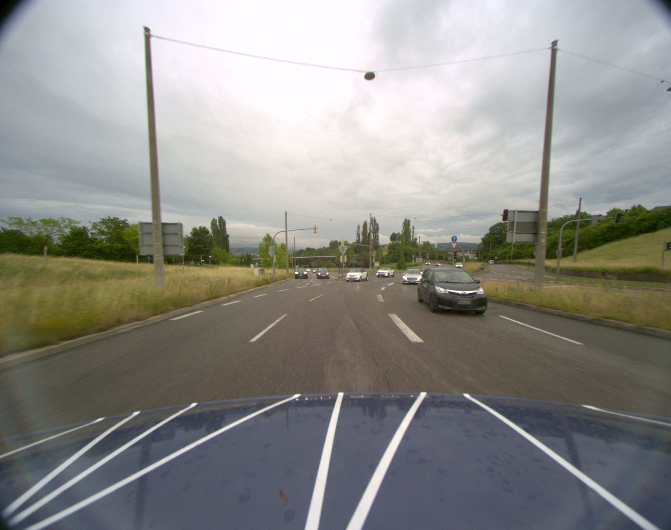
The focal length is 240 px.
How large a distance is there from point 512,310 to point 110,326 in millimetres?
13584

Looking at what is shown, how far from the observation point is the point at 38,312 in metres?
5.88

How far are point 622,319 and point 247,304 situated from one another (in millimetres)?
13434

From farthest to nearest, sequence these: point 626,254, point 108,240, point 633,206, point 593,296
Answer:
point 633,206
point 108,240
point 626,254
point 593,296

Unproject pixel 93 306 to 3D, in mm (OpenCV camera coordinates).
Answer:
(-6829, 1187, 7055)

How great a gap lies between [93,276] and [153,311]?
50.2 feet

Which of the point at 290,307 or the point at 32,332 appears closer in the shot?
the point at 32,332

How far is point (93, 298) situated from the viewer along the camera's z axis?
9.08 m

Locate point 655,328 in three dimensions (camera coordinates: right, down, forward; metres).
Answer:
(7.99, 1.58, 5.85)

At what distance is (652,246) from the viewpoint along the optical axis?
31184 millimetres

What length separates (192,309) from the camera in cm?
999

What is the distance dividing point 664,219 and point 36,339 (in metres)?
70.3

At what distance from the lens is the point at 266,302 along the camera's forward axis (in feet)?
39.4

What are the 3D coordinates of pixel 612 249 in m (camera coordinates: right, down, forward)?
(44.55, -2.43, 38.20)

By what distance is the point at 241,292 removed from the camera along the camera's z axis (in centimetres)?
1577

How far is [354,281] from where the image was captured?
28.0 m

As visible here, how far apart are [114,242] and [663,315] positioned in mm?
88225

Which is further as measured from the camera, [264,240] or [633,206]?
[633,206]

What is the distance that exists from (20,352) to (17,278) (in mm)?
15906

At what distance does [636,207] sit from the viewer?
6840cm

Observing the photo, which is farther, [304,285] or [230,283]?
[304,285]

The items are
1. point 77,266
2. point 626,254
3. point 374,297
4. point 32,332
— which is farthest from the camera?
point 626,254

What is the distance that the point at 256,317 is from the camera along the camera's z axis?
27.4ft
